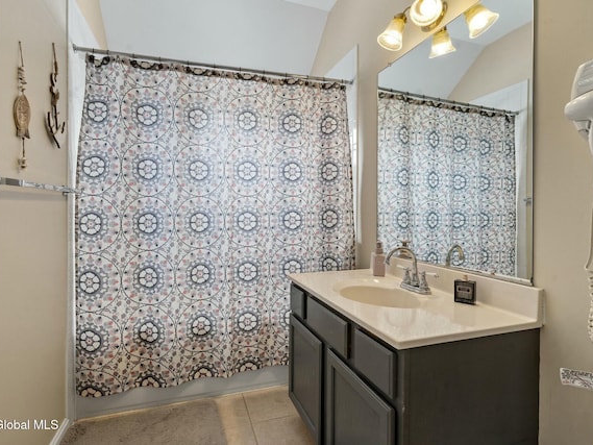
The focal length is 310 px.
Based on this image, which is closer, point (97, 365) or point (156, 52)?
point (97, 365)

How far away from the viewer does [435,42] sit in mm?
1575

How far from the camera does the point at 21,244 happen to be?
1217 mm

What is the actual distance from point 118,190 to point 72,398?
4.10 feet

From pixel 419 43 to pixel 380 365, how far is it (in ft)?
5.19

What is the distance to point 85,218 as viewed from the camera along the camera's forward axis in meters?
1.74

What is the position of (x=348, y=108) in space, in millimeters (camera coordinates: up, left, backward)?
(829, -377, -2306)

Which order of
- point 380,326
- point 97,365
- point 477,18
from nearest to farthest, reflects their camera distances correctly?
point 380,326 < point 477,18 < point 97,365

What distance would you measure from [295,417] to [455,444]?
46.0 inches

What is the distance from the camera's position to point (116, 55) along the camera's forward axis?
5.86 feet

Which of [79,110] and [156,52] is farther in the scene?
[156,52]

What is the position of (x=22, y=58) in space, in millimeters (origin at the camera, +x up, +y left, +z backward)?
(653, 1095, -1213)

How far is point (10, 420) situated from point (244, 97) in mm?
1931

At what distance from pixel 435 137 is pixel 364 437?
1.39m

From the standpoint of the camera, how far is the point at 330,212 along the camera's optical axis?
2196mm

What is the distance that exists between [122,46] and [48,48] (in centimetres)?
102

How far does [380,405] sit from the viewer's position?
102 centimetres

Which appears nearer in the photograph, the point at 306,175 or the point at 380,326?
the point at 380,326

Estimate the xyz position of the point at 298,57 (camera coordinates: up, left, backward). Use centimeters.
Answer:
(144, -1, -275)

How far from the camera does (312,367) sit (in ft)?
5.04

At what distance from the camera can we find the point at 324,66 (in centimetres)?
267

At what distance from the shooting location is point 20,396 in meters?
1.20

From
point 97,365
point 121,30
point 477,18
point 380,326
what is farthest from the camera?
point 121,30
